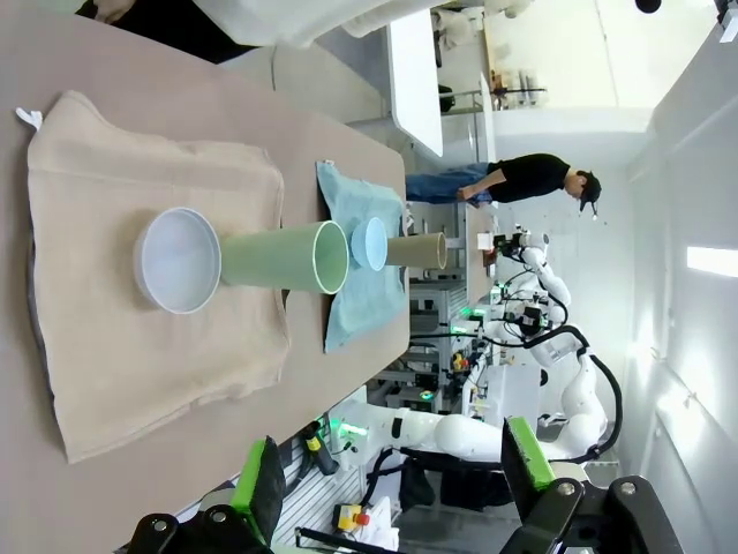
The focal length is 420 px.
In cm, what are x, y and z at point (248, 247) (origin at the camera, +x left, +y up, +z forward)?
(14.9, 5.0, 53.4)

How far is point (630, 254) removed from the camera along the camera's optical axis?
380.1 centimetres

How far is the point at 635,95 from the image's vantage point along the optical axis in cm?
295.7

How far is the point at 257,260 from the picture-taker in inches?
20.65

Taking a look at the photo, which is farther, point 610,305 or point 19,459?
point 610,305

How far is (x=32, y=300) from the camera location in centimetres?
31.3

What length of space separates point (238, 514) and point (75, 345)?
1.234 ft

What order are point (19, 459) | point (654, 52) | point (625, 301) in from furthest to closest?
point (625, 301), point (654, 52), point (19, 459)

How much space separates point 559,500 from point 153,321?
1.622 ft

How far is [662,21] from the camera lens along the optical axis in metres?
2.594

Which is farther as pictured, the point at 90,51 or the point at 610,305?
the point at 610,305

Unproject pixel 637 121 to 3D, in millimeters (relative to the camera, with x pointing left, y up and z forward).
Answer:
(-2519, 1504, 3048)

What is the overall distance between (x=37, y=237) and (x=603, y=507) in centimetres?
45.2

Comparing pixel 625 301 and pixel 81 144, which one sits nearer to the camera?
pixel 81 144

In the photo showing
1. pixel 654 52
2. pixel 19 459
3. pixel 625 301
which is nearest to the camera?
pixel 19 459

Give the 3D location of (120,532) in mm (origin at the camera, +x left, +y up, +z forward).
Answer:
(304, -309, 398)

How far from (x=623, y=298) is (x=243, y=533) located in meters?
4.723

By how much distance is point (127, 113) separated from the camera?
0.417 meters

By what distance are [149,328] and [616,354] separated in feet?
15.403

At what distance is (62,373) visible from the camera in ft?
1.118

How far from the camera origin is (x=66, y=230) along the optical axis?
0.348 m

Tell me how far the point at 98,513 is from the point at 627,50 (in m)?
4.464

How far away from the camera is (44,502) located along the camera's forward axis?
0.303 metres
